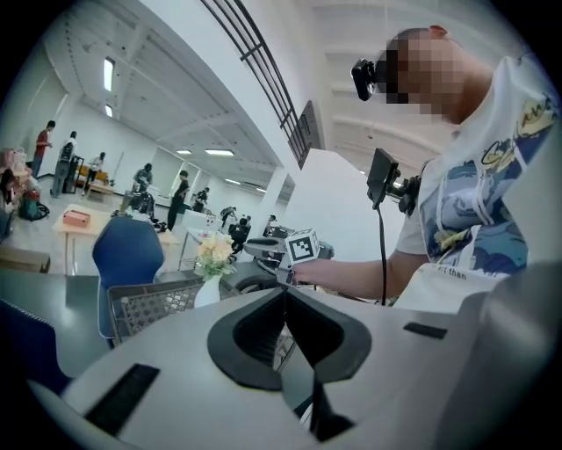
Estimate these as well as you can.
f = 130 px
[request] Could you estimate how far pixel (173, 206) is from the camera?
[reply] Close to 125.1 in.
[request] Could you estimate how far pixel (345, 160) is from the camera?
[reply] Close to 132.1 in.
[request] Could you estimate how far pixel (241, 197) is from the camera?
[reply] Close to 260.5 in.
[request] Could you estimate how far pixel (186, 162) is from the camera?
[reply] Close to 203.8 in.
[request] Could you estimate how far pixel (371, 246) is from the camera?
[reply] Close to 112.4 in.
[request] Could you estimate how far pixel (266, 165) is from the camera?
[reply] Close to 146.8 in.
